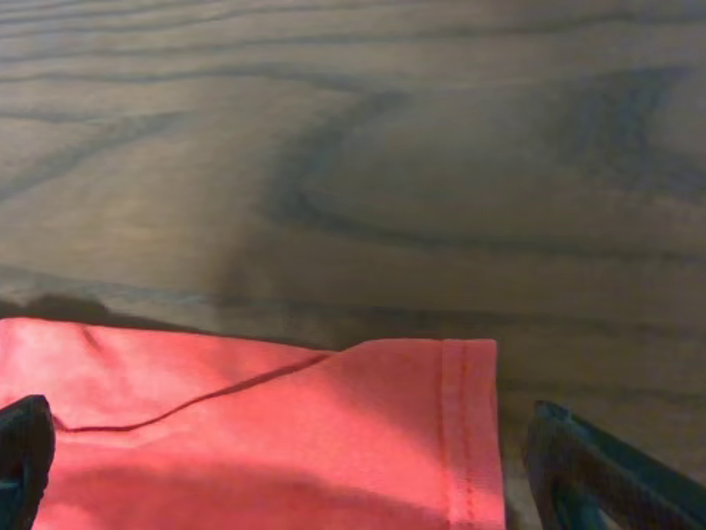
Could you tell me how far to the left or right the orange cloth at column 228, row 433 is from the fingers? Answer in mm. 17 left
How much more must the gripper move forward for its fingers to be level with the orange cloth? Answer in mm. 34
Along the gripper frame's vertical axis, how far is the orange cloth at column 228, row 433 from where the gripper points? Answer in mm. 32 down
